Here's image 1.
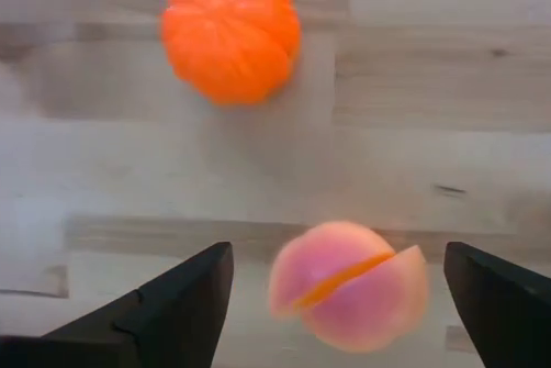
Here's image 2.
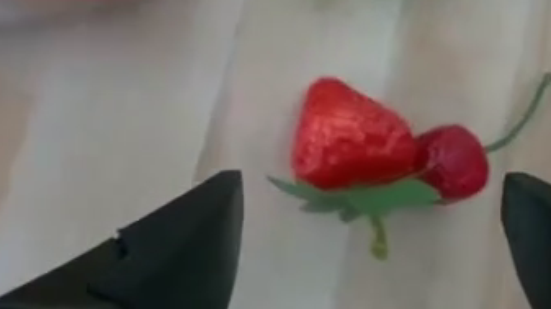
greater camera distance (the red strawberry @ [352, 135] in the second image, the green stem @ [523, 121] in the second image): green stem
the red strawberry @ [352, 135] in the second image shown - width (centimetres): 3.1
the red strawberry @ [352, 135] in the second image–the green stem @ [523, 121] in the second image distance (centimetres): 6.9
